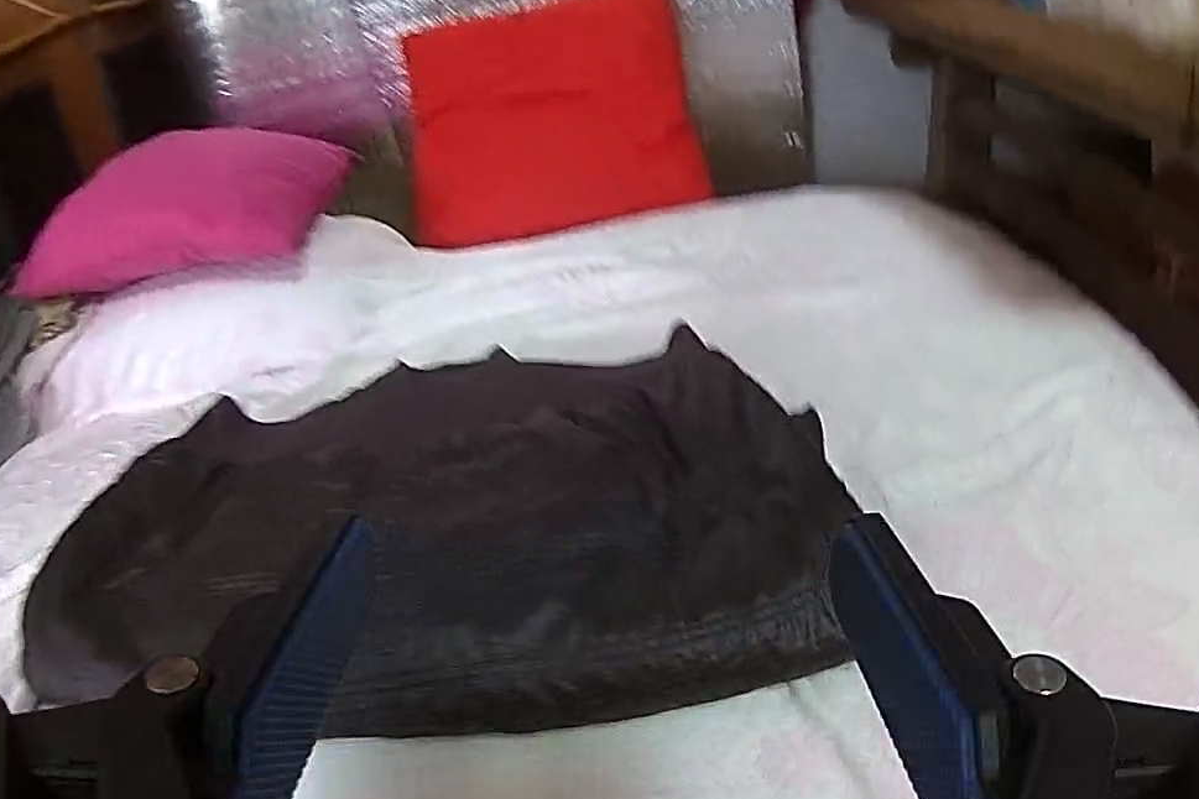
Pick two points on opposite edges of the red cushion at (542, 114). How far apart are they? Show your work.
Real size ≈ 39.7 cm
Endpoints: (415, 141), (683, 85)
Size in pixels = √((683 - 415)² + (141 - 85)²) = 274 px
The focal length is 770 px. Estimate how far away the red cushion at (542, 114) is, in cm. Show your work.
Depth = focal length · real size / size in pixels = 770 · 39.7 / 274 = 111.6 cm
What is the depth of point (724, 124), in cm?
124.4
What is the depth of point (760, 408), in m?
0.47
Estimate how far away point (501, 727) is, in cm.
35.3
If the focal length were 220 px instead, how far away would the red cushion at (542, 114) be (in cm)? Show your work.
Depth = focal length · real size / size in pixels = 220 · 39.7 / 274 = 31.9 cm
